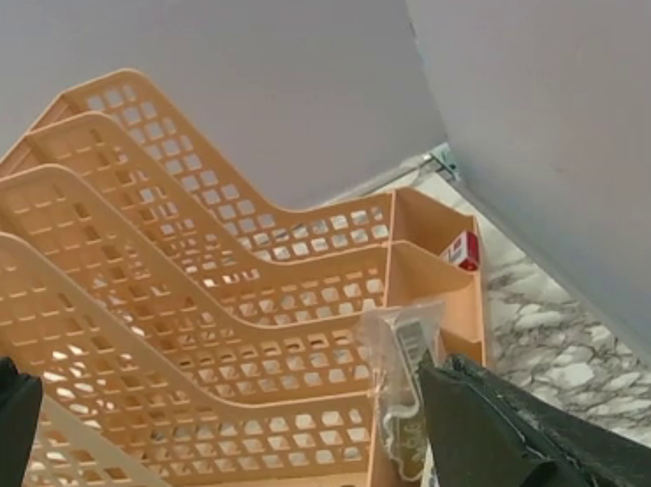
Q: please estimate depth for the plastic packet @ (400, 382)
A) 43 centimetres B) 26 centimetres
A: A
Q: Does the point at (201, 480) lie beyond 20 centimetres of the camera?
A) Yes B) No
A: A
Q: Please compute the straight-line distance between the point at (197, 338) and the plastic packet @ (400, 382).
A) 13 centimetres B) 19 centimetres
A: B
